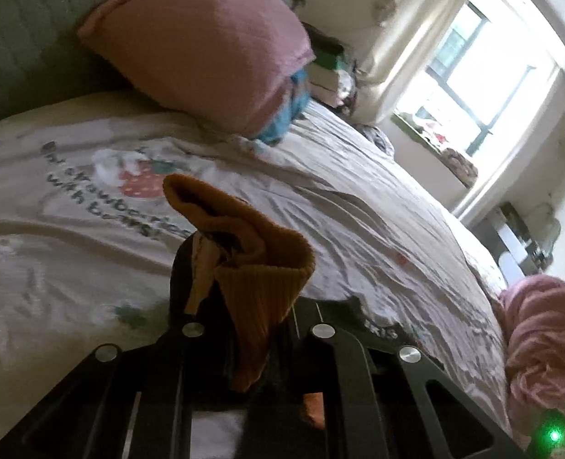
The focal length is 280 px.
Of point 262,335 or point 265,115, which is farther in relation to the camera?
point 265,115

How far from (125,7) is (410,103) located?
3333mm

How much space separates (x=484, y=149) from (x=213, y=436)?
3.996 metres

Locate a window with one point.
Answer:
(481,69)

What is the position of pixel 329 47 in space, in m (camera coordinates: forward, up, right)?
(1.461, 1.108, 0.314)

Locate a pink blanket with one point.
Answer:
(554,339)

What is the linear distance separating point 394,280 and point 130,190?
1.855ft

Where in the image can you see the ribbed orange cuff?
(257, 266)

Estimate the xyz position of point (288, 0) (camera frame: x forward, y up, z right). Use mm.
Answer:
(1245, 1329, 71)

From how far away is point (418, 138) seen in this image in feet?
8.523

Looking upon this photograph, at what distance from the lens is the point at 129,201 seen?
34.5cm

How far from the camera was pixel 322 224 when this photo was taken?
0.584m

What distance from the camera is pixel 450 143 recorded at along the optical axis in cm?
263.2

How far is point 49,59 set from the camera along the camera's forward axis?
0.296 meters

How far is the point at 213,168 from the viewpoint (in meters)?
0.499

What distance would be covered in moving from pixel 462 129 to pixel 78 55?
394.7 centimetres

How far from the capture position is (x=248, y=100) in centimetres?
52.5

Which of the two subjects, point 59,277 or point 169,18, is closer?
point 59,277

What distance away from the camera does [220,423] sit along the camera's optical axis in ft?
0.735

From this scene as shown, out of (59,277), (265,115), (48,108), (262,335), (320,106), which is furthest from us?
(320,106)
